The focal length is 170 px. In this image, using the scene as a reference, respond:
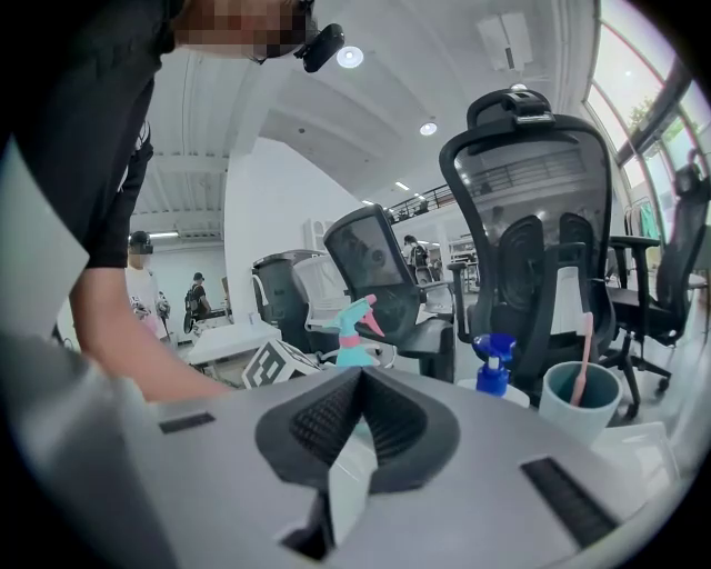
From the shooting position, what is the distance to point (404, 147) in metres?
4.50

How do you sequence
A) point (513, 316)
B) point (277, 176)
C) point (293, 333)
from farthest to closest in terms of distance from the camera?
point (277, 176) > point (293, 333) > point (513, 316)

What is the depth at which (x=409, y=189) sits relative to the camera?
17.735ft

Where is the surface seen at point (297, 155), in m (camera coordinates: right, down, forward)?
(-1.283, -2.532, 2.716)

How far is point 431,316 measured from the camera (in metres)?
0.90

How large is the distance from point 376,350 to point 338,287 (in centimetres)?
78.1

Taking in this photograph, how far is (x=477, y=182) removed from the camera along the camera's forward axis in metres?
0.34

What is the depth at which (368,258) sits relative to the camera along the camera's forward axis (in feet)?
2.41

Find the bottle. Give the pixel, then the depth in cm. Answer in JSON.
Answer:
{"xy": [352, 356], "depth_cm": 24.3}

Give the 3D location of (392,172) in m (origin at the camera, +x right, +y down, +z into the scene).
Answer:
(1.055, -3.820, 5.145)

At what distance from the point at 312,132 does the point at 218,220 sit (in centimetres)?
335.5

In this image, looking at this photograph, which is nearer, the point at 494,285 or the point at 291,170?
the point at 494,285

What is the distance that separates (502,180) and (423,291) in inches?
17.62

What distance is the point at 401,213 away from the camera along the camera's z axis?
586.3 centimetres

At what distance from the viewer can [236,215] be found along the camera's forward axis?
4.575 ft

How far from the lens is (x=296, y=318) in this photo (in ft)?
4.44

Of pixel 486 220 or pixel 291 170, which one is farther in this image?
pixel 291 170

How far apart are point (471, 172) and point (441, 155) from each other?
0.09 m
